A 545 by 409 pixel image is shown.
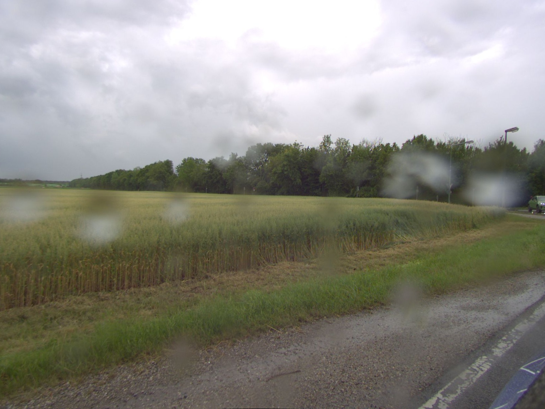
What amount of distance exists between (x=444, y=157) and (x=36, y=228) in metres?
61.2

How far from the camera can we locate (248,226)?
26.1ft

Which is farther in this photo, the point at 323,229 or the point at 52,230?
the point at 323,229

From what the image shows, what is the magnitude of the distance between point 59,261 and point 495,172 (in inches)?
2460

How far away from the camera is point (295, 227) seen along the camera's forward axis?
28.6 ft

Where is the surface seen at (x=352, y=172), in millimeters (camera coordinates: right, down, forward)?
(18259, -6953, 77899)

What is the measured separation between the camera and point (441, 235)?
13.9 metres

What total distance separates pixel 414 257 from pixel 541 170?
185 feet

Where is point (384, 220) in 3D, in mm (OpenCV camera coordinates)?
(3762, 526, 11552)

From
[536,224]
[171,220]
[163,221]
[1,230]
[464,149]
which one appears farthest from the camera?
[464,149]

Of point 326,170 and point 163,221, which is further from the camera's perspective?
point 326,170

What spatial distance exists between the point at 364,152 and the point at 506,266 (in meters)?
66.4

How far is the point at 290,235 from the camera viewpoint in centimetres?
880

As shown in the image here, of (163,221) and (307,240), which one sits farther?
(307,240)

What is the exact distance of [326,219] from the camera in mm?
10787

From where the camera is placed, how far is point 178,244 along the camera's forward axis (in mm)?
6942

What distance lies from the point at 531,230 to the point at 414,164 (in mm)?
51640

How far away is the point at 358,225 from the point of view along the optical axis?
10.4 metres

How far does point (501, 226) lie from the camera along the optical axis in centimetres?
1662

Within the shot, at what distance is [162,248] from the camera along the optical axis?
675cm

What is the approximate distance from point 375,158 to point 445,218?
5975 cm

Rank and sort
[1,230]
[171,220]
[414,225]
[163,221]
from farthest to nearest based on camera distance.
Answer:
[414,225], [171,220], [163,221], [1,230]

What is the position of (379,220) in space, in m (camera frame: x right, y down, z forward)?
(3.62, 0.52, 11.58)
